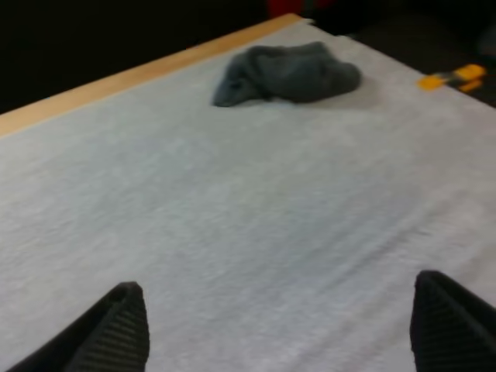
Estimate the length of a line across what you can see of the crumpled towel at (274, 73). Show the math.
True span ≈ 20.3 cm
Endpoints: (223, 76), (359, 70)
Apparent span = √((359 − 223)² + (76 − 70)²) = 136 px
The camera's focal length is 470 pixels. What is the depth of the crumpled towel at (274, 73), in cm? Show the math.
Distance = focal length × true span ÷ apparent span = 470 × 20.3 ÷ 136 = 70.2 cm
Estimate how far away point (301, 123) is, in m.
0.645
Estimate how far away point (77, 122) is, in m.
0.633
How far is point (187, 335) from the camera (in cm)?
42.0
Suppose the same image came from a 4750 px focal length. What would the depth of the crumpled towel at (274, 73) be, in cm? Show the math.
Distance = focal length × true span ÷ apparent span = 4750 × 20.3 ÷ 136 = 709.0 cm
